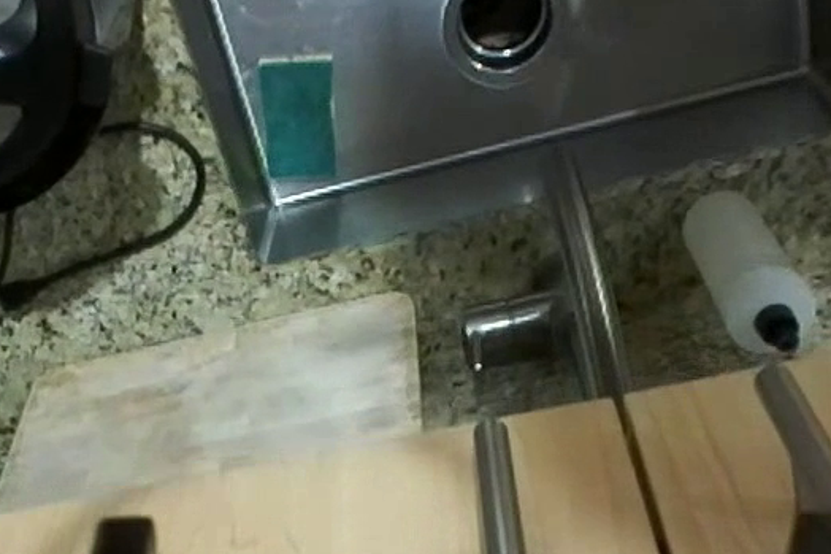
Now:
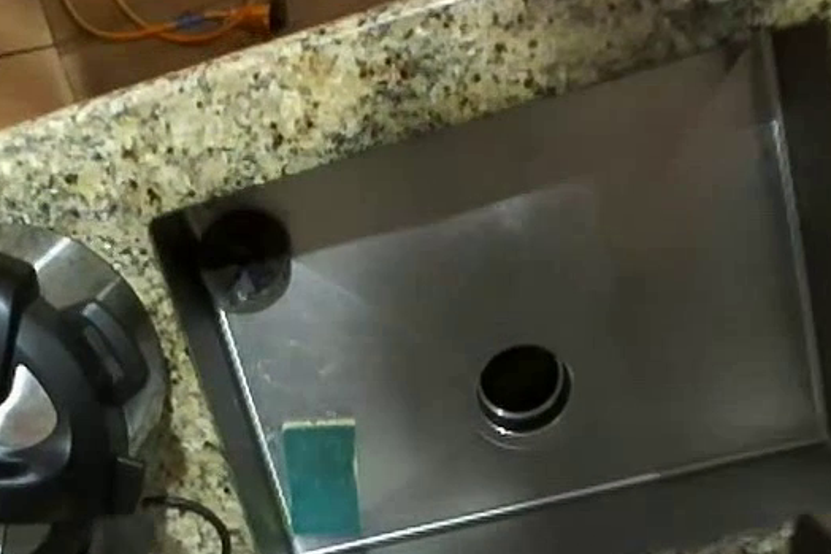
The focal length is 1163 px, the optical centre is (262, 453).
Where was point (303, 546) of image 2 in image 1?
[280, 192]
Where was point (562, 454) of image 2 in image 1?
[541, 92]
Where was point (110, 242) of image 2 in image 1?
out of view
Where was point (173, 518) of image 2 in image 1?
[147, 145]
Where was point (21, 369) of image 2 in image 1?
out of view
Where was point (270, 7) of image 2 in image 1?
out of view
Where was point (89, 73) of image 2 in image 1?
out of view
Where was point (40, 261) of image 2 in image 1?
out of view
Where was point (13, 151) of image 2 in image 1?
out of view
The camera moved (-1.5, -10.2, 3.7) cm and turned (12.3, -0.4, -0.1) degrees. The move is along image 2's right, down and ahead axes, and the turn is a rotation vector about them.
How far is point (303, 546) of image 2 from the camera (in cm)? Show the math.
In image 1: (280, 192)
Lens distortion: small
With the camera's turn undone = (280, 192) rotated by (-12.3, 0.4, 0.1) degrees = (288, 446)
Shift in y = 446 − 546 = -100 px
Pixels from centre = 446 − 453 = -7 px
Depth = (focal length × move down − pixels from centre × move ahead) ÷ shift = (1163 × (-10.2) − (-7) × 3.7) ÷ (-100) = (-11862.6 − (-25.9)) ÷ (-100) = -11836.7 ÷ (-100) = 118.4 cm
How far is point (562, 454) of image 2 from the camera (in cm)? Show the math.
In image 1: (541, 92)
Lens distortion: small
With the camera's turn undone = (541, 92) rotated by (-12.3, 0.4, 0.1) degrees = (538, 352)
Shift in y = 352 − 454 = -102 px
Pixels from centre = 352 − 453 = -101 px
Depth = (focal length × move down − pixels from centre × move ahead) ÷ shift = (1163 × (-10.2) − (-101) × 3.7) ÷ (-102) = (-11862.6 − (-373.7)) ÷ (-102) = -11488.9 ÷ (-102) = 112.6 cm
